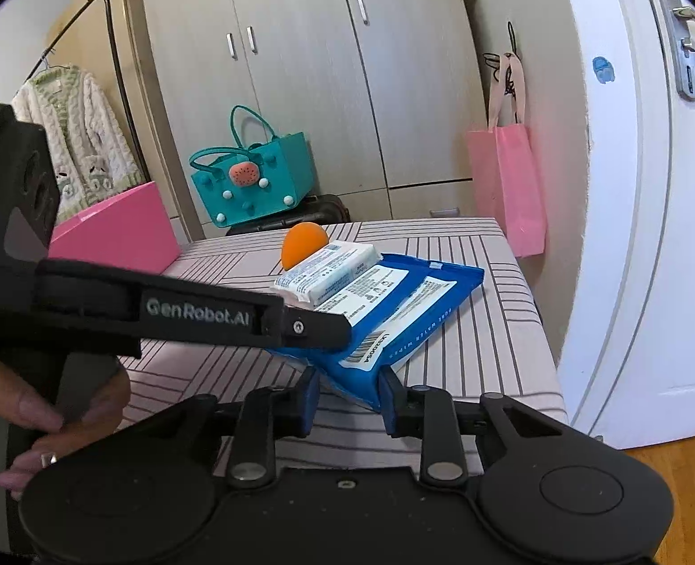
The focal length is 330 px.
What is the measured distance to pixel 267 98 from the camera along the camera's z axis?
927 millimetres

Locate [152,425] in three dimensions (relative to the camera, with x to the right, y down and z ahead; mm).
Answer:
(-48, 34, 66)

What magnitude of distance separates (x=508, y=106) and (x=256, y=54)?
30.27 inches

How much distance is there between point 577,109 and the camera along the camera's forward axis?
336mm

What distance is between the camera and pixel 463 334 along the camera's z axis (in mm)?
177

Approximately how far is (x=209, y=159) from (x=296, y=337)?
3.697 ft

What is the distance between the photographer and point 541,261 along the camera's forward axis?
0.590 meters

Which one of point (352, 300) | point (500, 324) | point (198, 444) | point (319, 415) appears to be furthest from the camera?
point (352, 300)

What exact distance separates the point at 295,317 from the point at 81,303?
73 mm

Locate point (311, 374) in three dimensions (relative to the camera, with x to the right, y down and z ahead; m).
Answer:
(-0.013, 0.034, 0.122)

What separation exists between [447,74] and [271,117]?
0.565 metres

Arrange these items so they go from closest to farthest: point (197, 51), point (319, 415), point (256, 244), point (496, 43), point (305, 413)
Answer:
1. point (305, 413)
2. point (319, 415)
3. point (256, 244)
4. point (496, 43)
5. point (197, 51)

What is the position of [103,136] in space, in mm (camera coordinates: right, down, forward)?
(-958, -593, 962)

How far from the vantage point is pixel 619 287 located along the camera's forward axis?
39.4 centimetres

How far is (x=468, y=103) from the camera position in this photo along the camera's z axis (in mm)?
872

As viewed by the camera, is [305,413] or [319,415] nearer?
[305,413]

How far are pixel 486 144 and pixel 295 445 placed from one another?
2.556 ft

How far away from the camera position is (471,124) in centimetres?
90.3

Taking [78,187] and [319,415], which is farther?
[78,187]

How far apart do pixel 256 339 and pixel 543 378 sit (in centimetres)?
13.1

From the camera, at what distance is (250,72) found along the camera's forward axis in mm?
885

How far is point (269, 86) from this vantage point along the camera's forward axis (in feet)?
2.977

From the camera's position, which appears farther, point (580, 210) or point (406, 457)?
point (580, 210)
